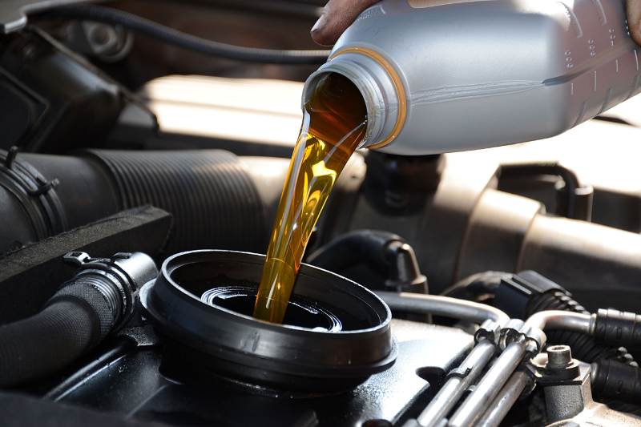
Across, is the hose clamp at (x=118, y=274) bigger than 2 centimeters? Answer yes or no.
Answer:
yes
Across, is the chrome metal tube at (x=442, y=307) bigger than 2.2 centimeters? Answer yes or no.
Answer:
no
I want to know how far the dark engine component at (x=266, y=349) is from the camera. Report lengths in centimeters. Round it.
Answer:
41 centimeters
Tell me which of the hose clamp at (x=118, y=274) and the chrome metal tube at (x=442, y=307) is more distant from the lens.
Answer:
the chrome metal tube
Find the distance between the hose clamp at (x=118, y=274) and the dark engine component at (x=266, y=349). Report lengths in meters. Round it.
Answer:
0.09 meters
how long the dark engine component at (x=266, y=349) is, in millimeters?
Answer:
112 millimeters
